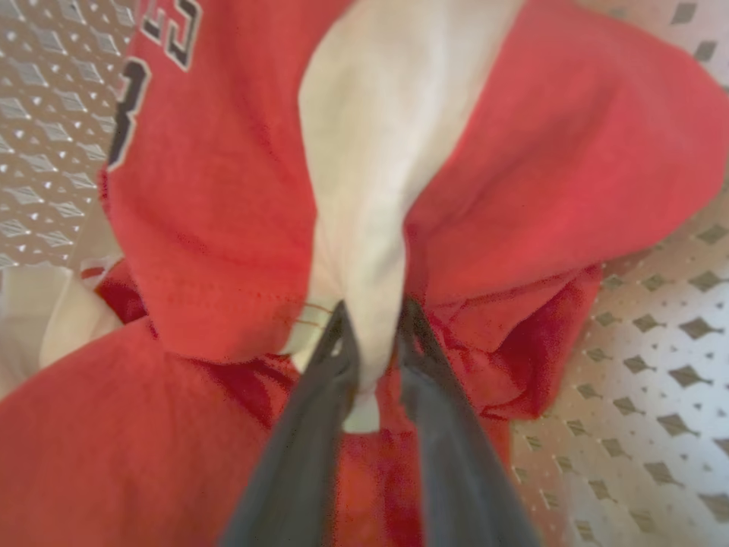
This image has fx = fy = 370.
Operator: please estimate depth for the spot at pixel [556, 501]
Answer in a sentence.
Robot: The distance from the camera to the spot at pixel [556, 501] is 11.4 cm.
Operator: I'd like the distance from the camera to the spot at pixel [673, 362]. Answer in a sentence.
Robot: Measured from the camera, the spot at pixel [673, 362] is 9.1 cm away.
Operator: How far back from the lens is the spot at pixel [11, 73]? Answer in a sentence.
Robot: In camera coordinates, the spot at pixel [11, 73] has a depth of 10.3 cm.
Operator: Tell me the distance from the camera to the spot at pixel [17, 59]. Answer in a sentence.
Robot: The spot at pixel [17, 59] appears at a camera distance of 10.3 cm.
